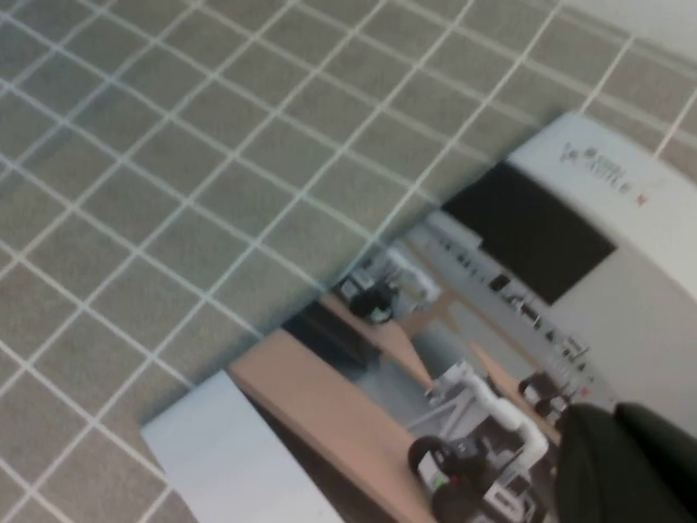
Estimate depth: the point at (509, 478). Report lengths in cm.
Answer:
around 28 centimeters
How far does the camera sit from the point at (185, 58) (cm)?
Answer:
around 41 centimeters
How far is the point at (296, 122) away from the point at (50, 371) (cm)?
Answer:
around 19 centimeters
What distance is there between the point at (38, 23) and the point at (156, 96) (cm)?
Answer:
around 10 centimeters
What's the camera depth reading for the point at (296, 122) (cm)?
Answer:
around 38 centimeters
